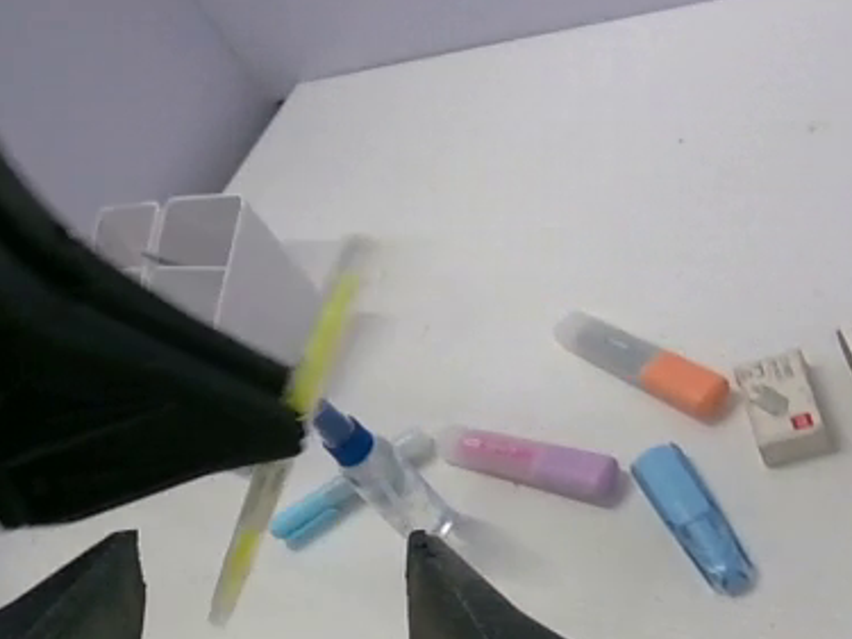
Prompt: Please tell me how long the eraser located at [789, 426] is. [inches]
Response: About 2.1 in.

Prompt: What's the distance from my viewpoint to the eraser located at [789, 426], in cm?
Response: About 41.4 cm.

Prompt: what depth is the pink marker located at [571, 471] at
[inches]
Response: About 18.5 in.

